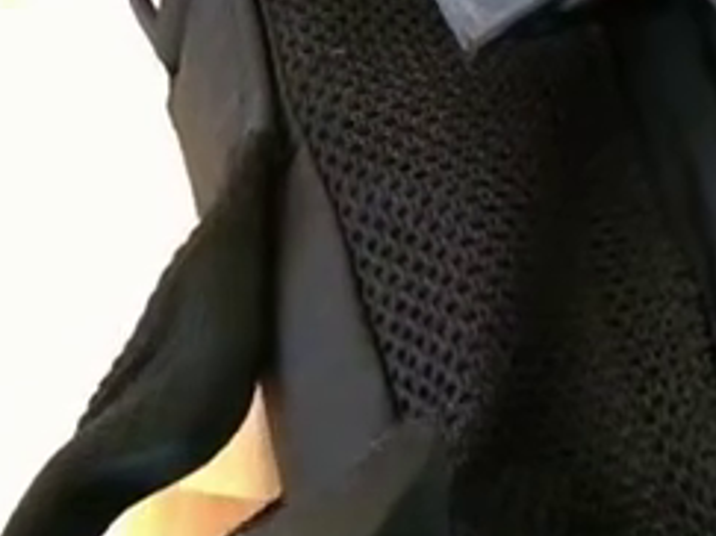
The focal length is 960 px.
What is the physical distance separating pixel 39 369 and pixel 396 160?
0.087m

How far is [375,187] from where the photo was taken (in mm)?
124

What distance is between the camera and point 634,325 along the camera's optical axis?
0.112 metres

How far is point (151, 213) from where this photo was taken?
0.634 ft

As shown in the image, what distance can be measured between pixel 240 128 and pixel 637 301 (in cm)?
6.0

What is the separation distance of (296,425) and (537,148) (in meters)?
0.047

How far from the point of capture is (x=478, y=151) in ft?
0.402

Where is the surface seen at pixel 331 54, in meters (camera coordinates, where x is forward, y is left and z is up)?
(0.133, 0.003, 0.029)

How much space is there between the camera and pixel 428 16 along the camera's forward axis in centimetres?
13.2

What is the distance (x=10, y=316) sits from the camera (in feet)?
0.601

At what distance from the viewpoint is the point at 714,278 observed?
0.366 ft

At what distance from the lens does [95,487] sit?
0.121 meters

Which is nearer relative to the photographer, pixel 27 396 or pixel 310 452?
pixel 310 452

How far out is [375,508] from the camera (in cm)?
8.0

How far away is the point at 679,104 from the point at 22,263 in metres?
0.124

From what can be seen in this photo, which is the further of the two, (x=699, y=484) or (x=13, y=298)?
(x=13, y=298)

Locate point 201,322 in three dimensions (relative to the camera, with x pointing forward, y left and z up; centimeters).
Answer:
(12.6, 1.9, -0.7)

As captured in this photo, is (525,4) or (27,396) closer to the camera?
(525,4)

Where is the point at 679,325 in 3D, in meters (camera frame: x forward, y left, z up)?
(0.110, -0.039, -0.007)
